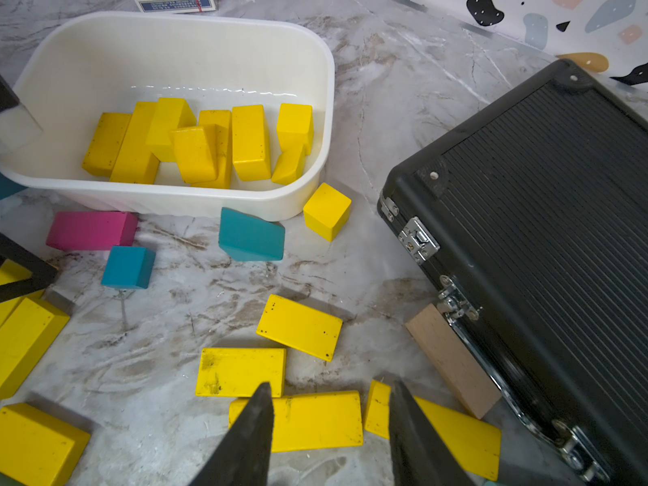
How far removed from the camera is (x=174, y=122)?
0.249 meters

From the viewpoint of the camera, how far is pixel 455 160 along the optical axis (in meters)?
0.198

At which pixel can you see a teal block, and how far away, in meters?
[251, 233], 0.221 meters

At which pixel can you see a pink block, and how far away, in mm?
(92, 229), 232 mm

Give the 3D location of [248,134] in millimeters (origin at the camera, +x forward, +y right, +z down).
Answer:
(241, -66, -89)

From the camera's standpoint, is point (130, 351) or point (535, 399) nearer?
point (535, 399)

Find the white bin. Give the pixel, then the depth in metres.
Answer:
(184, 25), 0.244 metres

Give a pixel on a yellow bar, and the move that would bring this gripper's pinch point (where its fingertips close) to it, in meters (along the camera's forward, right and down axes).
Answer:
(319,421), offset (0.092, -0.006, 0.063)

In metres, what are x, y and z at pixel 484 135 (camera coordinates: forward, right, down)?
(0.205, 0.123, -0.077)

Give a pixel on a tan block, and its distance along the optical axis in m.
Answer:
(448,357), 0.199 m

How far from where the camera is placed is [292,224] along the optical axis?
249 millimetres

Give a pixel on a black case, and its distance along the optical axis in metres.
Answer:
(580,231), 0.179 metres

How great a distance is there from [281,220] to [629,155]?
27.8cm

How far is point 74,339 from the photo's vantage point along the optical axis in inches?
8.61

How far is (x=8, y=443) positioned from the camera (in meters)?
0.186

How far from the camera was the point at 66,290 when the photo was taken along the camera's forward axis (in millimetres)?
231

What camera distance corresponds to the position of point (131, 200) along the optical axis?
0.693 feet

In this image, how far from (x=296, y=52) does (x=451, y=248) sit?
21.0 centimetres

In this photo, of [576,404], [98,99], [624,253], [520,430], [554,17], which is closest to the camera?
[576,404]

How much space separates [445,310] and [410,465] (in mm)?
143

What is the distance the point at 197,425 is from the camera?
0.655ft

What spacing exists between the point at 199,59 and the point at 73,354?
0.263 m

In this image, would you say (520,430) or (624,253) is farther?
(520,430)
